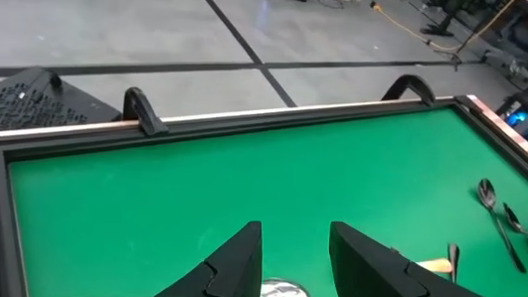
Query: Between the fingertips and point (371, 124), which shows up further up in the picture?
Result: point (371, 124)
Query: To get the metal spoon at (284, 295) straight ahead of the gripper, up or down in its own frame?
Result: down
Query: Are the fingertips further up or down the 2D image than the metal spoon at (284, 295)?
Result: up
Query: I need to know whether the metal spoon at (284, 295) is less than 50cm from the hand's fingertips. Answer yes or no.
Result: yes
